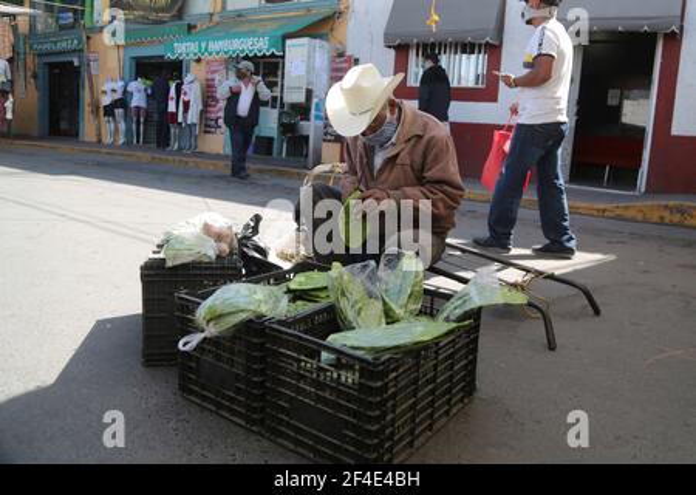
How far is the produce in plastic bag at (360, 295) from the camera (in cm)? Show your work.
Edges: (356, 263), (356, 329)
Physical size ≈ 26.2 cm
Apparent size = 329 - 263 = 66 px
Focal length ≈ 680 px
Distance from the camera = focal length × physical size / apparent size = 680 × 26.2 / 66 = 269.9 cm
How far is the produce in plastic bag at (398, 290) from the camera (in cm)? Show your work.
Edges: (398, 249), (398, 321)
Physical size ≈ 29.8 cm
Apparent size = 321 - 249 = 72 px
Distance from the camera = focal length × physical size / apparent size = 680 × 29.8 / 72 = 281.4 cm
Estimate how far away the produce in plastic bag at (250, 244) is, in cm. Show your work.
Edges: (252, 214), (275, 271)
Physical size ≈ 31.6 cm
Apparent size = √((275 - 252)² + (271 - 214)²) = 61 px
Distance from the camera = focal length × physical size / apparent size = 680 × 31.6 / 61 = 352.3 cm
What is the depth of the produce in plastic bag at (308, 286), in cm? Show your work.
Edges: (286, 286), (328, 286)
Physical size ≈ 18.2 cm
Apparent size = 328 - 286 = 42 px
Distance from the camera = focal length × physical size / apparent size = 680 × 18.2 / 42 = 294.7 cm
